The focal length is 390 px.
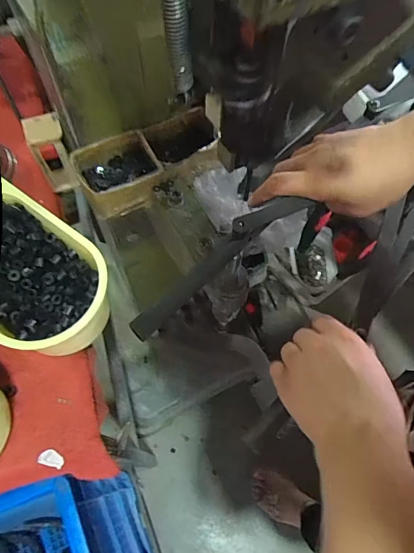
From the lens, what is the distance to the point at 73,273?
1.609 ft

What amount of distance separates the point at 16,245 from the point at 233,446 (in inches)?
43.30

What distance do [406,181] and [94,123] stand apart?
39.6cm

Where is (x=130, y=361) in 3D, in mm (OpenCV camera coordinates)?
(-256, 284, 1310)

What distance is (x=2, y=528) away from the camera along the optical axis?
1020mm

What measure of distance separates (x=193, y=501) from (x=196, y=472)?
0.08 meters

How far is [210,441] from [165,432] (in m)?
0.16

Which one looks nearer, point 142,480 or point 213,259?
point 213,259

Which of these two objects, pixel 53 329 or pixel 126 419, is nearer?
pixel 53 329

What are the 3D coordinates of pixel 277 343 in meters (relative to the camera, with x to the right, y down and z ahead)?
(0.270, 0.259, 1.511)

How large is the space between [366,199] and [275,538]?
1.25 m

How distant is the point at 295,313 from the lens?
1.58m

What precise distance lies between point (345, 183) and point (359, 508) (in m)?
0.25

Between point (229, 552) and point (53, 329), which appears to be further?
point (229, 552)

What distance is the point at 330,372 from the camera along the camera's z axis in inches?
11.94

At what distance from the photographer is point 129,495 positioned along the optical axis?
1.12 m

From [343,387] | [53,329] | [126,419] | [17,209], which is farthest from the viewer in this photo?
[126,419]

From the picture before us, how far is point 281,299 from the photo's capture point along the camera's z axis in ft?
5.17

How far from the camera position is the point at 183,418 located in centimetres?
133.4

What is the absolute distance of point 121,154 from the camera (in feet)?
1.90

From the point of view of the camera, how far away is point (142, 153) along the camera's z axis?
1.893 feet

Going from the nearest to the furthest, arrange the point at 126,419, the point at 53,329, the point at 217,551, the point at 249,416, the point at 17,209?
the point at 53,329 → the point at 17,209 → the point at 126,419 → the point at 217,551 → the point at 249,416

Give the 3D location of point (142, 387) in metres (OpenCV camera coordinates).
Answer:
(-0.212, 0.362, 1.282)
